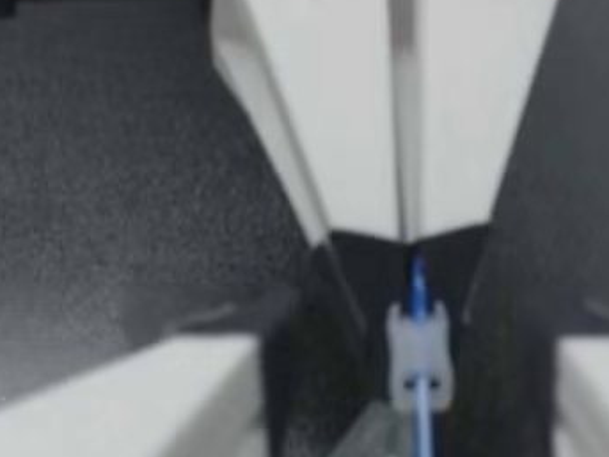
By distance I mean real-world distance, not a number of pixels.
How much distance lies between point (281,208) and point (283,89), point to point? Around 17.7 centimeters
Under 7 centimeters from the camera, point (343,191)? No
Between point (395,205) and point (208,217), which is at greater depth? Point (208,217)
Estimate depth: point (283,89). Around 15.9 centimeters
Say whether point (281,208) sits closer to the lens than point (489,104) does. No
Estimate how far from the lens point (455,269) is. Around 16.2 centimeters
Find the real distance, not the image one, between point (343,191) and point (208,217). Around 17.6 centimeters
